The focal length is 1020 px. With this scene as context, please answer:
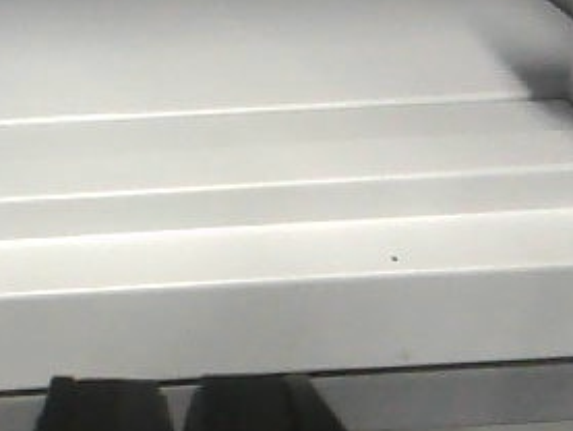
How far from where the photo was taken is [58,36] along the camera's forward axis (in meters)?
0.349

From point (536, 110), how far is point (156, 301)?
0.121 metres

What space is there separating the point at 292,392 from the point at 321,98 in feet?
0.614

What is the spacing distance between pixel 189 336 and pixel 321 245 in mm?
36

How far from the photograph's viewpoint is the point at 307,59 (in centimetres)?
32.3

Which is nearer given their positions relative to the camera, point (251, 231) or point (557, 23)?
point (251, 231)

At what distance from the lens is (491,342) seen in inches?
8.96

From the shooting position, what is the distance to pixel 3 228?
0.754ft

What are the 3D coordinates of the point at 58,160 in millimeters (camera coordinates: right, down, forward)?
(-57, -14, 253)

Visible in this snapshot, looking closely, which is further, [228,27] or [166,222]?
[228,27]

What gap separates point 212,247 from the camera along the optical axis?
226 mm

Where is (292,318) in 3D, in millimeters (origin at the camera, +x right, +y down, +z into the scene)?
(1, 22, 218)

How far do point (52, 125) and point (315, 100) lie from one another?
7.3cm

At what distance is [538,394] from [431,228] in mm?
44

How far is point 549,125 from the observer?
26.8 cm

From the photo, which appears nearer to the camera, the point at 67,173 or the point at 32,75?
the point at 67,173

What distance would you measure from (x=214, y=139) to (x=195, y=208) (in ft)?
0.122

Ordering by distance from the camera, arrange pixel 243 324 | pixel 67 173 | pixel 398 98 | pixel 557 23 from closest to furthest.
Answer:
1. pixel 243 324
2. pixel 67 173
3. pixel 398 98
4. pixel 557 23

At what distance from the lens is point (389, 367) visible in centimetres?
22.7

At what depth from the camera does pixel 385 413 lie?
0.761ft

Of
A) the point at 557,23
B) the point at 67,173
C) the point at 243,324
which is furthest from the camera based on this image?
the point at 557,23

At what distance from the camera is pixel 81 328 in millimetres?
213

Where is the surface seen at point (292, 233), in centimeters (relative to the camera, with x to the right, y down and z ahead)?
(0.1, 0.4, 23.2)
